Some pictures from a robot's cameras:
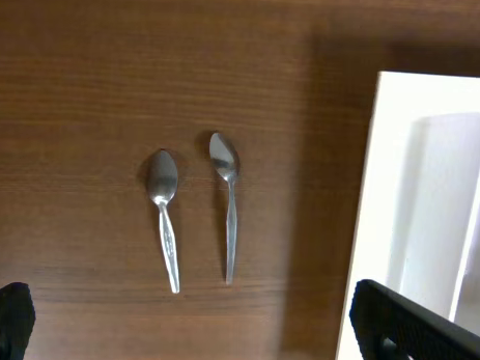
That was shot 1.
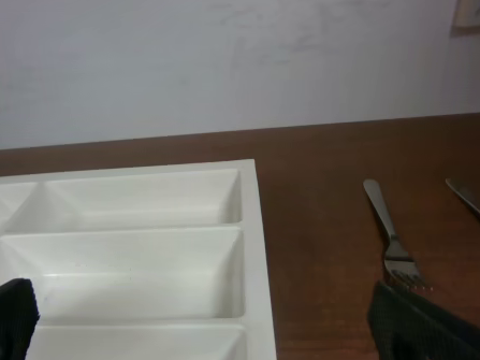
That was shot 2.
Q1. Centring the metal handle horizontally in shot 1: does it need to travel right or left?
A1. Right

